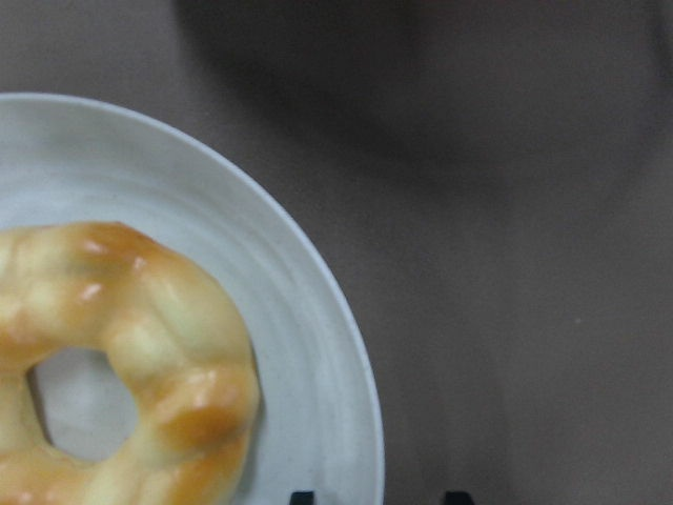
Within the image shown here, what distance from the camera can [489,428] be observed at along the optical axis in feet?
0.509

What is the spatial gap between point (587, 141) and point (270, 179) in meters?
0.101

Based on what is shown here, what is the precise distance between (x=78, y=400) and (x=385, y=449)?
10.0 cm

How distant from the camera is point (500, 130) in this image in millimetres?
154

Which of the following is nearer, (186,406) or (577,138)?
(186,406)

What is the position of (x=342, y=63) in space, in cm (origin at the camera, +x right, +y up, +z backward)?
(0.1, 6.0, -15.6)

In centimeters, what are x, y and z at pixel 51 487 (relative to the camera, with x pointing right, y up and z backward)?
(-8.3, -6.8, -14.0)

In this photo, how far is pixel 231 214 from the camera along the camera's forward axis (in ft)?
0.489

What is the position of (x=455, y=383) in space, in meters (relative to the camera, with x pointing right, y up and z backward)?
(0.038, -0.042, -0.156)

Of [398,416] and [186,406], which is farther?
[398,416]

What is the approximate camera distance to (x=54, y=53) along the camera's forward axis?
0.525 feet

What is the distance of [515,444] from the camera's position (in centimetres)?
15.5

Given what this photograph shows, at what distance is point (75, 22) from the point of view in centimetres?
16.0

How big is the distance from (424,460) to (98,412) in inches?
4.17

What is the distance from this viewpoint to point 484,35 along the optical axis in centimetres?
15.4

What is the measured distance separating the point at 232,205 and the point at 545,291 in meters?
0.101

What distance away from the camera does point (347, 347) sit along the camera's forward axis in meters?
0.147

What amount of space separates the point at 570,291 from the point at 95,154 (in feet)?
0.509

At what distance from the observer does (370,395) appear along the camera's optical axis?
14.6 cm

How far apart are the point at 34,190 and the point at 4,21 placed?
0.059 metres
